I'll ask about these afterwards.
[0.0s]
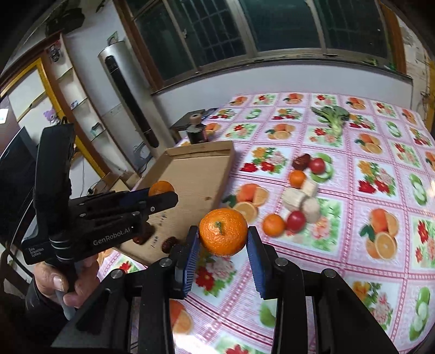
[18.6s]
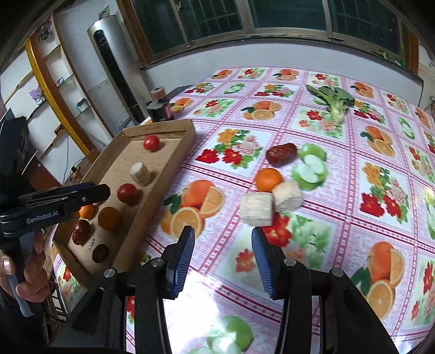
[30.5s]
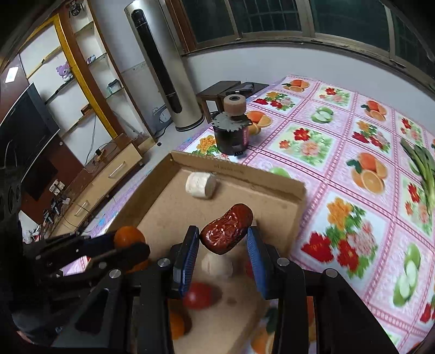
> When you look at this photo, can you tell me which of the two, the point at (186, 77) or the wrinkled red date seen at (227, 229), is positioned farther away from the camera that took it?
point at (186, 77)
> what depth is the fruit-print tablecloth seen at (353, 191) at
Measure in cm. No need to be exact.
18
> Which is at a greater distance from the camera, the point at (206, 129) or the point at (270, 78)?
point at (270, 78)
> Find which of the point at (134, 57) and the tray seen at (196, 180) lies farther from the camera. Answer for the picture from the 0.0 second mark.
point at (134, 57)
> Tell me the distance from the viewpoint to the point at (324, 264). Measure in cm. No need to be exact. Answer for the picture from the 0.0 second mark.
18
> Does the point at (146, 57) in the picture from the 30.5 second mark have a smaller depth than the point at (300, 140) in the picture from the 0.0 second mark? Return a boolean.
False
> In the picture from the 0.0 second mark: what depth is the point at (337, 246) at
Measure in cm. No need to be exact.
18
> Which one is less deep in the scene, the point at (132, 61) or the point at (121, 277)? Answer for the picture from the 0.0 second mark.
point at (121, 277)
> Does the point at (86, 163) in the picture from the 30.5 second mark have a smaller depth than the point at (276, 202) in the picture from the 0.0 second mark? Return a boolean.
False
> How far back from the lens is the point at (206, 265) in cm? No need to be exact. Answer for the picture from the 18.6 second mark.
16
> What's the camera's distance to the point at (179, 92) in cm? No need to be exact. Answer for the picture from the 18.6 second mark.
139
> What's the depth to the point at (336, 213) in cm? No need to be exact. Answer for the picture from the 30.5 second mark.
17
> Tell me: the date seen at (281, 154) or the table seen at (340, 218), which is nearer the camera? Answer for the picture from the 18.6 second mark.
table
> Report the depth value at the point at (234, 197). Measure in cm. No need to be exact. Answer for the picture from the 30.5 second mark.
22
